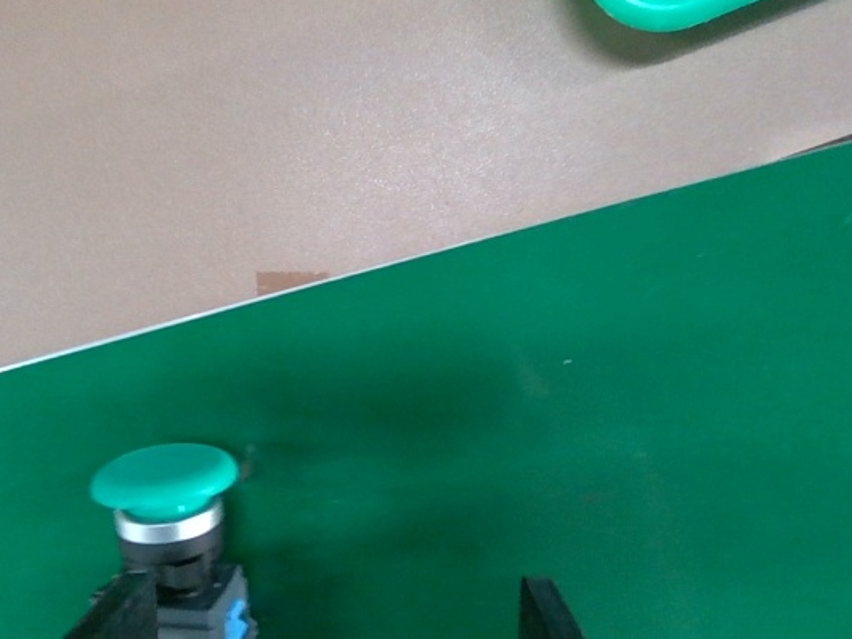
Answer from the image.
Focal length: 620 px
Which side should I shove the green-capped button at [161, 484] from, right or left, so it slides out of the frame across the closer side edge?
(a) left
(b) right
b

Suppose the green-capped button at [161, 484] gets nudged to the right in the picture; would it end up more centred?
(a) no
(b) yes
b

